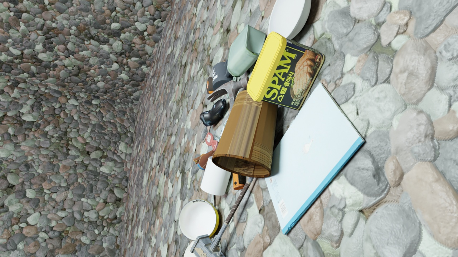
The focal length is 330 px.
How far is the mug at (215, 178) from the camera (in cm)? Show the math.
Edge pixels: (212, 157), (202, 190)
Actual size ≈ 10.0 cm
Size in the image = √((212 - 202)² + (190 - 157)²) = 34 px
Depth = focal length × actual size / size in the image = 330 × 10.0 / 34 = 97.1 cm
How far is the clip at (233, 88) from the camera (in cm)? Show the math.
Edge pixels: (231, 80), (231, 101)
Actual size ≈ 6.6 cm
Size in the image = 101 - 80 = 21 px
Depth = focal length × actual size / size in the image = 330 × 6.6 / 21 = 103.7 cm
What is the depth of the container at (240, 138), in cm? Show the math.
Edge pixels: (266, 101), (237, 174)
Actual size ≈ 17.7 cm
Size in the image = √((266 - 237)² + (174 - 101)²) = 79 px
Depth = focal length × actual size / size in the image = 330 × 17.7 / 79 = 73.9 cm
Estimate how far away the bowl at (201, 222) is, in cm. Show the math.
Edge pixels: (194, 199), (194, 240)
Actual size ≈ 11.9 cm
Size in the image = 240 - 199 = 41 px
Depth = focal length × actual size / size in the image = 330 × 11.9 / 41 = 95.8 cm
